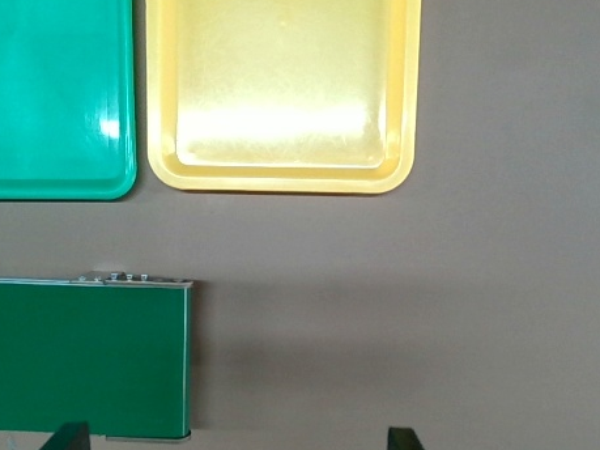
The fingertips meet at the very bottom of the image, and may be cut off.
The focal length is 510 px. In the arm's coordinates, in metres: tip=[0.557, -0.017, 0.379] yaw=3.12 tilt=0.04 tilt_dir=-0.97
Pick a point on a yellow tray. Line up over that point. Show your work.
Yellow tray: pixel (283, 39)
Going straight down, the gripper lands at: (270, 279)
Gap right in the image ≈ 0.017 m
Gap up in the image ≈ 0.246 m
Image right, in the arm's axes = (cos(yaw), sin(yaw)) = (cos(3.12), sin(3.12)) = (-1.000, 0.022)
Image up, in the arm's axes = (-sin(yaw), cos(yaw)) = (-0.022, -1.000)
Move = gap right · image right + gap up · image up = 0.017 · (-1.000, 0.022) + 0.246 · (-0.022, -1.000) = (-0.022, -0.246) m
Goal = tip + move = (0.557, -0.017) + (-0.022, -0.246) = (0.535, -0.263) m
Length of the move = √((-0.022)² + (-0.246)²) = 0.247 m
Lined up already (within 0.02 m)? 0.247 ≥ 0.02, so no
